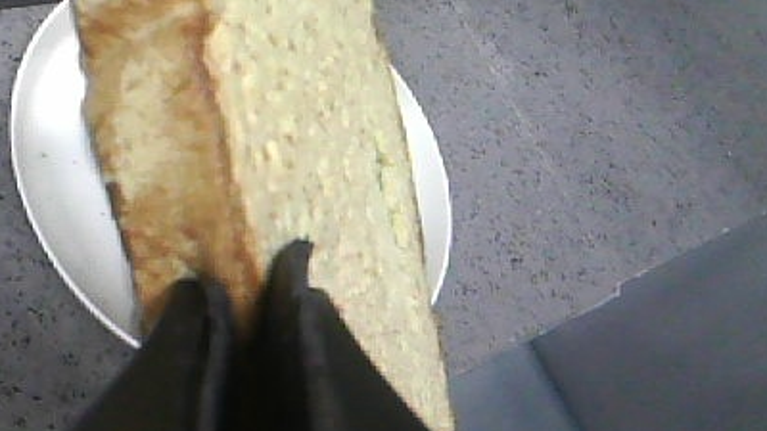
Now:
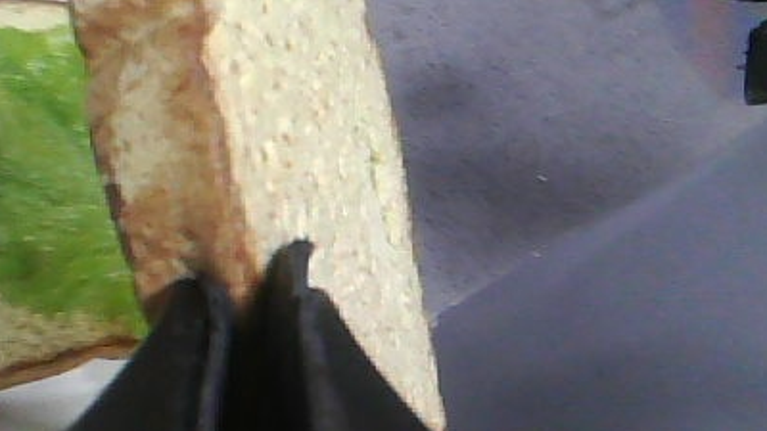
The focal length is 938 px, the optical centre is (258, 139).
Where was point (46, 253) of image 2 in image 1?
hidden
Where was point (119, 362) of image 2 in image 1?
hidden
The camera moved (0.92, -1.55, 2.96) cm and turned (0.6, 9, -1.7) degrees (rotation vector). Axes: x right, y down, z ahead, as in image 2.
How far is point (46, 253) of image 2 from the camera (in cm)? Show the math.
Match in image 1: hidden, so can't triangulate
Depth by eye ≈ 30.7 cm
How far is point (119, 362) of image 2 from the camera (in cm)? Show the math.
Match in image 1: hidden, so can't triangulate
Depth by eye ≈ 32.2 cm
